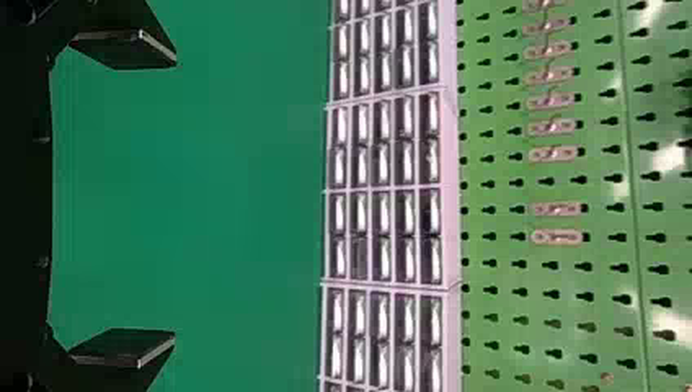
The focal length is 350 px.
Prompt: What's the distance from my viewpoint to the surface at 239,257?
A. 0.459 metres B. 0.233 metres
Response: A. 0.459 metres

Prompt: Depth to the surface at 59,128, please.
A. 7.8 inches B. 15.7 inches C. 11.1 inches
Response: C. 11.1 inches

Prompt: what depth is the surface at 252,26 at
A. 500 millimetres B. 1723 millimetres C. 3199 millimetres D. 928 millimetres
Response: A. 500 millimetres

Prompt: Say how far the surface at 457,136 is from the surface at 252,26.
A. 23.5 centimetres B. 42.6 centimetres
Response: B. 42.6 centimetres

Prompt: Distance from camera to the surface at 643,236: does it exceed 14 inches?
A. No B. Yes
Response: B. Yes

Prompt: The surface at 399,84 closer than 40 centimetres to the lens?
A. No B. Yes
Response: A. No

